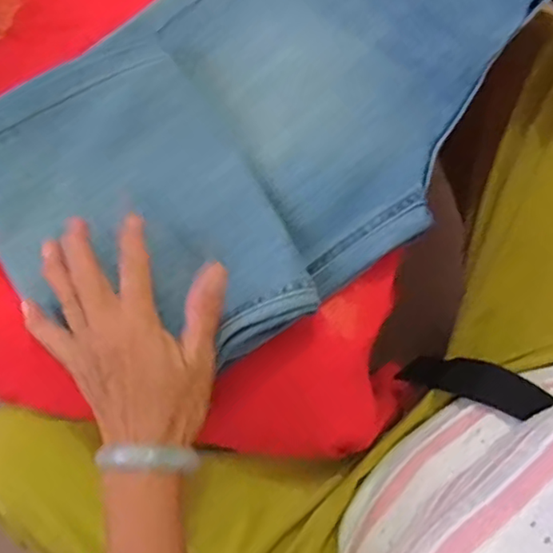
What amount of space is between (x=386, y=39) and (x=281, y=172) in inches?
5.38

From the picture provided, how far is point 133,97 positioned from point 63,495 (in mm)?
307

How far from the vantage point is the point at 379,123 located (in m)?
0.441

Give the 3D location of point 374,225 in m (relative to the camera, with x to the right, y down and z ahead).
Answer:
(0.074, -0.039, 0.427)

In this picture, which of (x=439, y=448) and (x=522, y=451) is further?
(x=439, y=448)

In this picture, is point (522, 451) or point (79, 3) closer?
point (522, 451)

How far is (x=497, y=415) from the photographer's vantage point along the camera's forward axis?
0.426 m

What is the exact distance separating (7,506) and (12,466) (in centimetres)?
2.9

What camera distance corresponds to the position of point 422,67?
431 millimetres

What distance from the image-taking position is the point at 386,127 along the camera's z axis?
439 millimetres

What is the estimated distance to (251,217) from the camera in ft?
1.420

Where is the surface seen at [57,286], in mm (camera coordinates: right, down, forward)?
(-147, 4, 415)

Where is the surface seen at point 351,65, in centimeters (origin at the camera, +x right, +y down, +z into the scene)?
(6.1, -17.0, 44.7)

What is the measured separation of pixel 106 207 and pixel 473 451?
0.319 m

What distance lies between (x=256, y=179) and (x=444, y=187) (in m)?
0.373

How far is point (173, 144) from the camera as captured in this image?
0.449 m

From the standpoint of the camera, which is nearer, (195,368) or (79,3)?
(195,368)

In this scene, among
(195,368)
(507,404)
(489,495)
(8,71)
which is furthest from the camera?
(8,71)

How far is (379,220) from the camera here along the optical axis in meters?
0.427

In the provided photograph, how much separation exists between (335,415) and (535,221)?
23.8 cm

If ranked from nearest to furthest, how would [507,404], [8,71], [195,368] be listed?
1. [195,368]
2. [507,404]
3. [8,71]

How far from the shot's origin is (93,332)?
0.396 metres

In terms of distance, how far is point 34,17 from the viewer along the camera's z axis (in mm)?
494
